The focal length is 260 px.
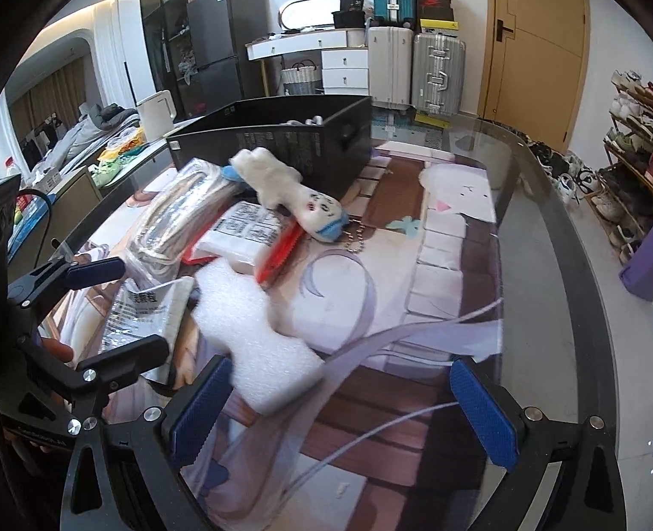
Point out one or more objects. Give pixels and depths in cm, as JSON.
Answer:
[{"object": "plush toy", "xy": [287, 186], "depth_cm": 16.3}]

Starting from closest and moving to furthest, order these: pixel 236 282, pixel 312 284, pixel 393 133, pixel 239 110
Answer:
pixel 236 282
pixel 312 284
pixel 239 110
pixel 393 133

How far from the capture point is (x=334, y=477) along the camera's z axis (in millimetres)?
85

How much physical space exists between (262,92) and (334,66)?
0.808m

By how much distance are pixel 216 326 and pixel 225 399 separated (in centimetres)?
3.8

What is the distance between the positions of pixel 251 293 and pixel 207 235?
5.8 cm

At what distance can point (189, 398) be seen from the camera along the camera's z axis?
0.237 ft

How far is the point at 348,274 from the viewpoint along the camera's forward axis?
16.2 centimetres

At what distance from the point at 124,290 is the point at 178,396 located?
0.126m

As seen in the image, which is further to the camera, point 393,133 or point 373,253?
point 393,133

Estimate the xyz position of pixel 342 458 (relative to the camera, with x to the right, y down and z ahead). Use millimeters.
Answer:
(5, 83, 91)

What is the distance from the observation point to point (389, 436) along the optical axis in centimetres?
9.6

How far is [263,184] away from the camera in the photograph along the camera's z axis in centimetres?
15.8

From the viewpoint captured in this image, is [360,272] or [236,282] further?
[360,272]

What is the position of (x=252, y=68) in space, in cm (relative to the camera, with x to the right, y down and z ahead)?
(-67.2, -173.8, 175.5)

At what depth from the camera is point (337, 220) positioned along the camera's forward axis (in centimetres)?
17.3

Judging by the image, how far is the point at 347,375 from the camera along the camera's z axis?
0.119 m

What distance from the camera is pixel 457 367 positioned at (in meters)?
0.094
